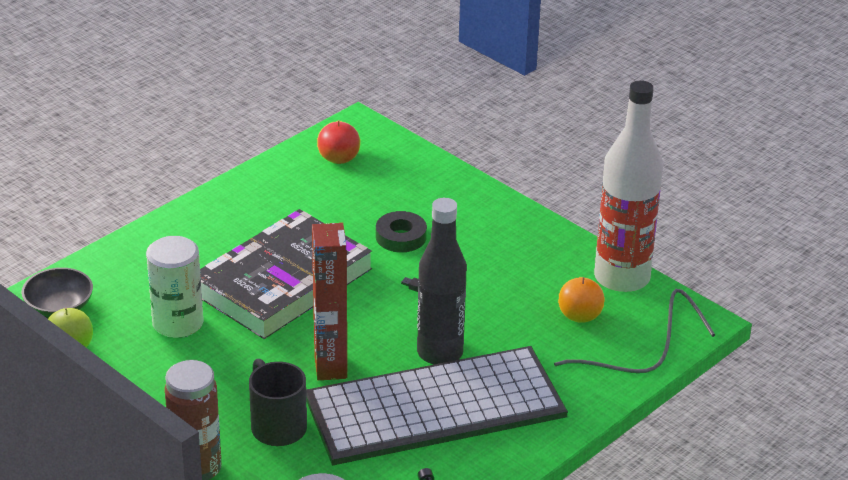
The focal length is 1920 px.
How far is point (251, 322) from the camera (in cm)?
249.3
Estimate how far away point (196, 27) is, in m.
4.366
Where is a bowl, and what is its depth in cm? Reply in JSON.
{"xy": [57, 290], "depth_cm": 255.2}
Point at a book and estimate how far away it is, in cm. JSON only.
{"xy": [272, 275], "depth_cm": 254.3}
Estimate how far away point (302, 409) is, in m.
2.316
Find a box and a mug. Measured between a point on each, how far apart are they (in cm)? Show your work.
Box: at (330, 300), depth: about 234.8 cm
Mug: at (277, 402), depth: about 228.5 cm
Offset in the image plane: about 13.3 cm
Depth offset = 234.8 - 228.5 = 6.3 cm
Distance = sqrt(offset in the image plane^2 + depth offset^2) = sqrt(13.3^2 + 6.3^2) = 14.7 cm
